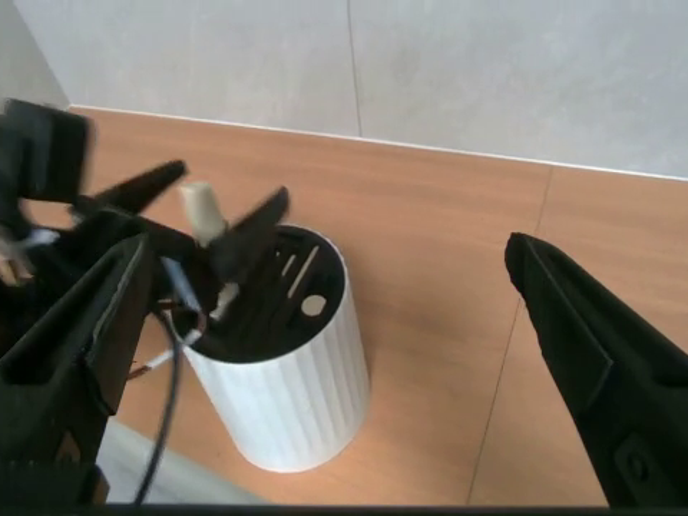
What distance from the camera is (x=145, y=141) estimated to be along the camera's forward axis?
3.154ft

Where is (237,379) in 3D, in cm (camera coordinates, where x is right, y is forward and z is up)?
(-8.0, 34.0, -9.0)

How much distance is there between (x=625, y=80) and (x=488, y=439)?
1.656ft

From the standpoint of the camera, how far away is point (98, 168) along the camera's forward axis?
91.2cm

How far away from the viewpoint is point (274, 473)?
46.8 cm

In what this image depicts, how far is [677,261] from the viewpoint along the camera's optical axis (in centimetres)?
60.2

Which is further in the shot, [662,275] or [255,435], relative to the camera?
[662,275]

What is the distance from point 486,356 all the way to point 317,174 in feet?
1.425

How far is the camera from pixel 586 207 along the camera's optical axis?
0.688 m

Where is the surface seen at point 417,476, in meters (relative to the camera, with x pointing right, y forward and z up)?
(0.069, 0.455, -0.210)

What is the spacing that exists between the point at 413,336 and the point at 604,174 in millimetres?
410

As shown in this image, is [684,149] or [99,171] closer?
[684,149]

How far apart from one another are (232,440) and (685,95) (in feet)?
2.312

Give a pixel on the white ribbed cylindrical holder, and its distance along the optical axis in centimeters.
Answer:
[287, 387], 35.2 centimeters

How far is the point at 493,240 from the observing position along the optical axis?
0.660 metres

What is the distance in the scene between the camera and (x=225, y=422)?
1.362 ft

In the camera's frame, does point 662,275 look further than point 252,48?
No

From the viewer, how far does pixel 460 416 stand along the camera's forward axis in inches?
19.42
